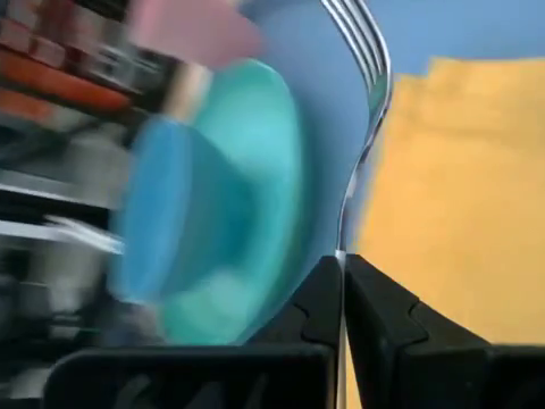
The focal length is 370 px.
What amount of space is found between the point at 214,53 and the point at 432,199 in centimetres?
27.8

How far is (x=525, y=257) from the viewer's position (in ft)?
0.448

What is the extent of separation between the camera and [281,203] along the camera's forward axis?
28.3 cm

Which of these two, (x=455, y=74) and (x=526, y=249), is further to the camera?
(x=455, y=74)

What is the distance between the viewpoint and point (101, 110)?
1.851 ft

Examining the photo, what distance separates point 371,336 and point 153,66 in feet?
2.006

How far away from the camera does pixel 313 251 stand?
246mm

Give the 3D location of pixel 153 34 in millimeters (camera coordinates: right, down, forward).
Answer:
(-105, -151, 336)

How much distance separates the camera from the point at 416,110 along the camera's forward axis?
0.193 meters

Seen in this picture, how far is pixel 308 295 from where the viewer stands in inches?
2.97

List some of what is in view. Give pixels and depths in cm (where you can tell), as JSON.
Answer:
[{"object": "napkin", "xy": [505, 181], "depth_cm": 14.6}, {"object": "tines", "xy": [360, 33]}, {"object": "steel shank", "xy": [342, 232]}]

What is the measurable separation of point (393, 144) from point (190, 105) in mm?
372

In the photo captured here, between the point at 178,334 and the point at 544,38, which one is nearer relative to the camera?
the point at 544,38

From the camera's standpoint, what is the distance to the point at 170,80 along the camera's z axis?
585mm

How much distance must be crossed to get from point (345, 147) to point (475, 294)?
127mm

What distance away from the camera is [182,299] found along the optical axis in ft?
1.146

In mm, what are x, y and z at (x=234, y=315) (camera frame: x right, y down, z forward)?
(-30, 89, 297)

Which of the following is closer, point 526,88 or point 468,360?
point 468,360
